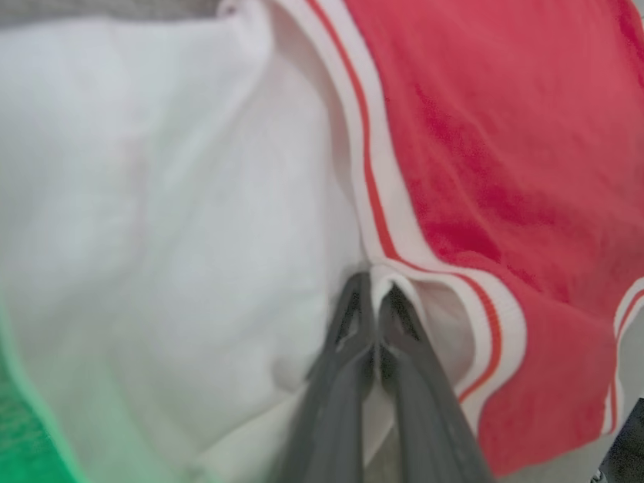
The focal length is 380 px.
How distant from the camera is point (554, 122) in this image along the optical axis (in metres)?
0.158

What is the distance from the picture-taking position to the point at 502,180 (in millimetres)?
130

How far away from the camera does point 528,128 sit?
0.148 metres

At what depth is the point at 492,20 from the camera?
0.470ft

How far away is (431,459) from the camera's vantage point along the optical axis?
0.188 ft

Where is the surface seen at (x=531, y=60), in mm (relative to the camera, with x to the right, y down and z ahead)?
(93, -81, 155)

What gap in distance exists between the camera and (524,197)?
136 mm

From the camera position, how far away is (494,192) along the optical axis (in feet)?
0.427

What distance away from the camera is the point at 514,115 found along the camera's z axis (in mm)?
143

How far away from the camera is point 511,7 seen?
0.152m
